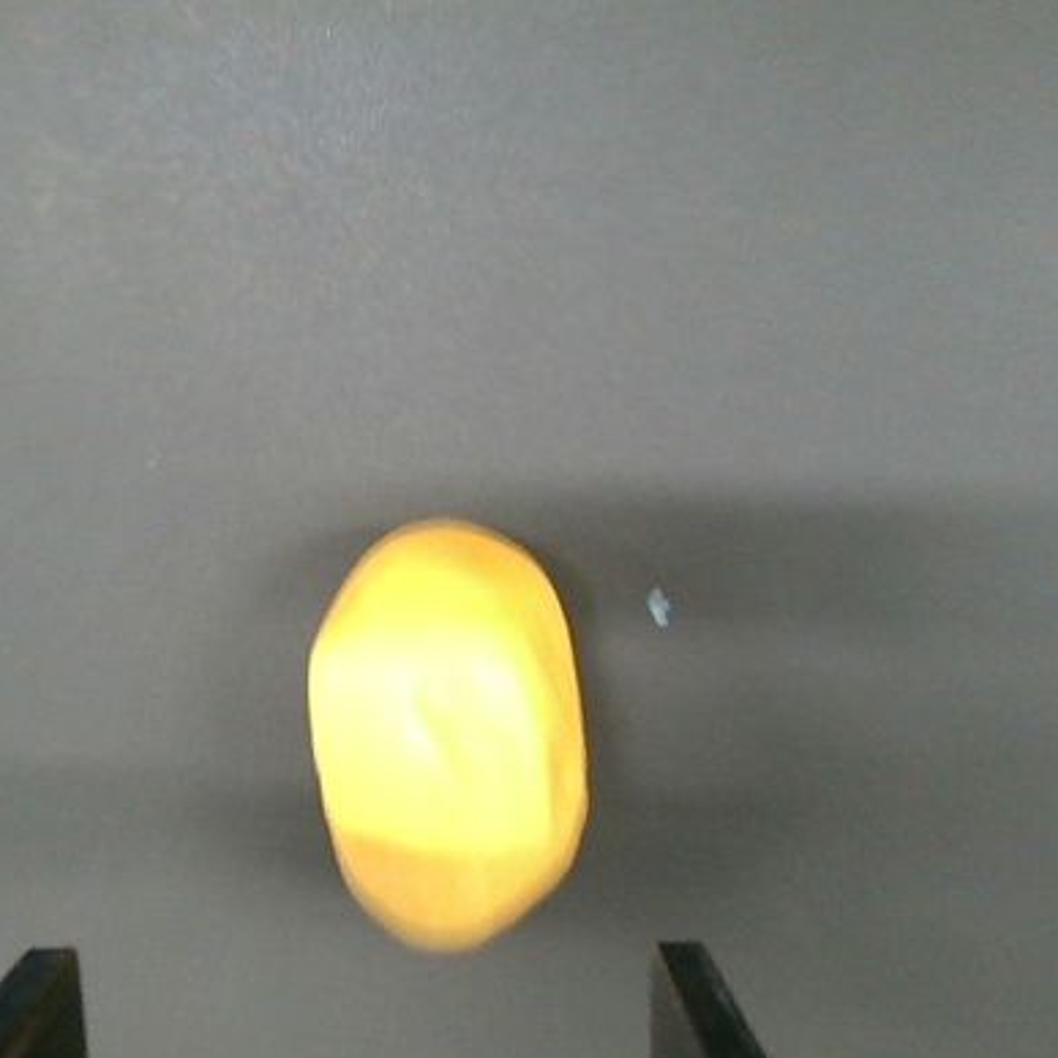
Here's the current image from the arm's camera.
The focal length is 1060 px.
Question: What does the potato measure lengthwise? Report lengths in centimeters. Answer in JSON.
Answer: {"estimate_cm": 9.5}

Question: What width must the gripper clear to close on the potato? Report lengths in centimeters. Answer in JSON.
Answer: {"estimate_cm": 5.8}

